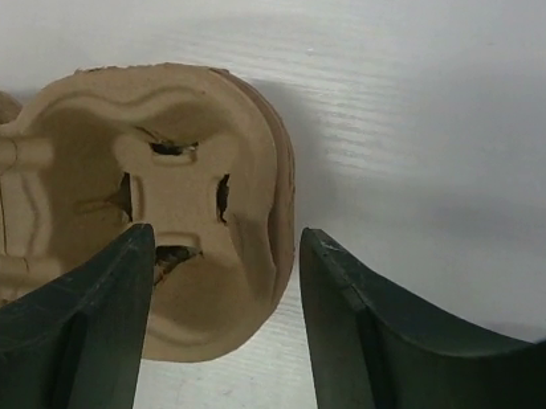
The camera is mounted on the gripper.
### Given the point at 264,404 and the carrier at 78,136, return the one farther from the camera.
The point at 264,404.

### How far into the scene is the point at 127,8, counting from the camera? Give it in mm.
243 millimetres.

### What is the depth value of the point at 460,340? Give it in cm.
7.3 centimetres.

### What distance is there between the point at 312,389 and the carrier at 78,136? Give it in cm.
15.3 centimetres.

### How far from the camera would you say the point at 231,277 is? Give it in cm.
21.2 centimetres.

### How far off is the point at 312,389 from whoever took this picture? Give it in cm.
24.6 centimetres.

